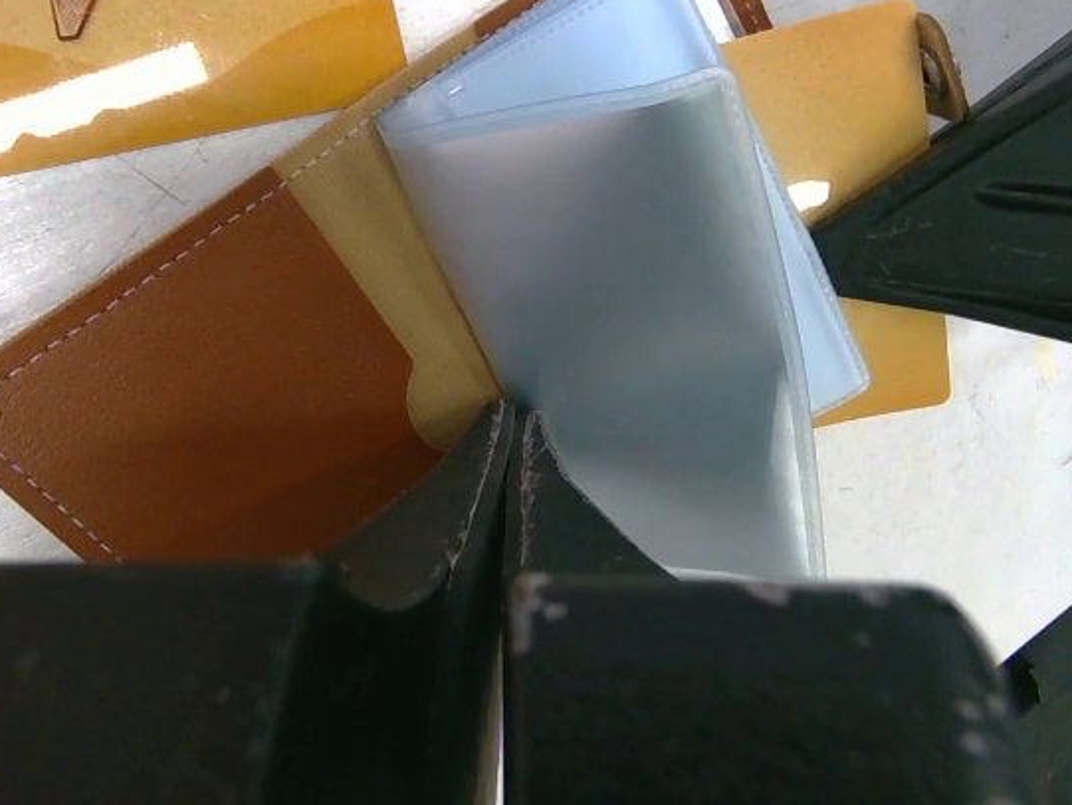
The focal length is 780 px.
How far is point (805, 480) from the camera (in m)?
0.13
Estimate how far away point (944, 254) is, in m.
0.14
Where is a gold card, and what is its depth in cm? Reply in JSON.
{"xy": [113, 2], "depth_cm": 11.3}
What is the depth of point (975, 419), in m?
0.22
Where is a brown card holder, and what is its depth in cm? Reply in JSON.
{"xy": [232, 399], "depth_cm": 12.9}
